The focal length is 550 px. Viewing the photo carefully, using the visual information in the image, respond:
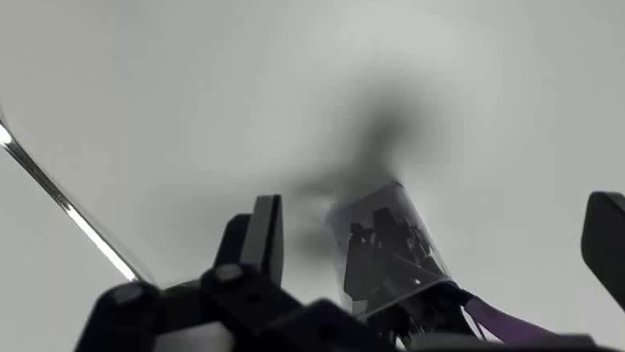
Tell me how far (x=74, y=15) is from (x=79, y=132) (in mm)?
113

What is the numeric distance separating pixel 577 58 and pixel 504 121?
0.311 feet

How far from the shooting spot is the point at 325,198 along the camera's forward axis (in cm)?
60.3

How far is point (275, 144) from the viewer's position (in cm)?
56.3

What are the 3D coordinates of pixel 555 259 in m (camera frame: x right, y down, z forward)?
(0.306, 0.105, 0.695)

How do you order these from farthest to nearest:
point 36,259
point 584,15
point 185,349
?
point 36,259 > point 584,15 > point 185,349

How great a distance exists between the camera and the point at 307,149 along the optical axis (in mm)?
570

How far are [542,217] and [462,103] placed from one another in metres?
0.20

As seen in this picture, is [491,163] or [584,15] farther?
[491,163]

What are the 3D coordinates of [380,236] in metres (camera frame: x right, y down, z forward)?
(0.068, 0.059, 0.551)

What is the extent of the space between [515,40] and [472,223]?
220 millimetres

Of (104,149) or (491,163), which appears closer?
(104,149)

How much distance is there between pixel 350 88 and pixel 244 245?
426 millimetres

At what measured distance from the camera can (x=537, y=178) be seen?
627mm

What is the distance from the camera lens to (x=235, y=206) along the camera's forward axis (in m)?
0.59

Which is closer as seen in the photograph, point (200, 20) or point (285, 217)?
point (200, 20)

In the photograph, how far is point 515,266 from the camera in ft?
2.27

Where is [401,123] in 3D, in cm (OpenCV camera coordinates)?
(9.2, -5.4, 56.8)

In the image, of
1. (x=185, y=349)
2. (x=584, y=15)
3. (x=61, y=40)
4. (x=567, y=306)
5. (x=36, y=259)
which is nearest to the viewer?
(x=185, y=349)

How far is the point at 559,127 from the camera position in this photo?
596mm

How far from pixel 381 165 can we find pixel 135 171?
25.3cm

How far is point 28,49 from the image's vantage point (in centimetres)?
48.6

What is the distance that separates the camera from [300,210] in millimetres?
608
